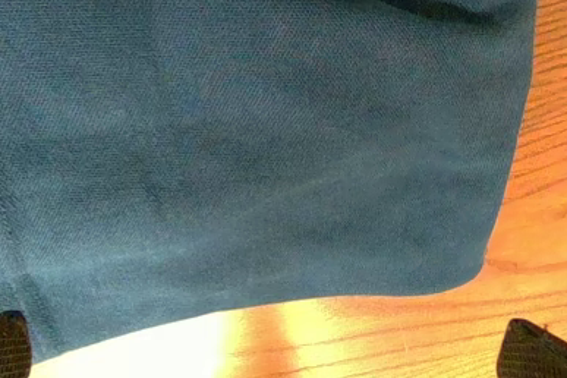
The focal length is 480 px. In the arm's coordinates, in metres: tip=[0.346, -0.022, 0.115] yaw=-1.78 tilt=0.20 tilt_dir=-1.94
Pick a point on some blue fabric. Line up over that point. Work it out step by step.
Blue fabric: pixel (186, 128)
Going straight down, the gripper lands at: (215, 159)
Gap right in the image ≈ -0.010 m
Gap up in the image ≈ 0.013 m
Image right, in the arm's axes = (cos(yaw), sin(yaw)) = (cos(-1.78), sin(-1.78)) = (-0.208, -0.978)
Image up, in the arm's axes = (-sin(yaw), cos(yaw)) = (0.978, -0.208)
Move = gap right * image right + gap up * image up = -0.010 * (-0.208, -0.978) + 0.013 * (0.978, -0.208) = (0.015, 0.007) m
New position = tip + move = (0.346, -0.022) + (0.015, 0.007) = (0.361, -0.015) m
Distance to move = sqrt(0.015^2 + 0.007^2) = 0.017 m
Already lined up (within 0.02 m)? 0.017 < 0.02, so yes
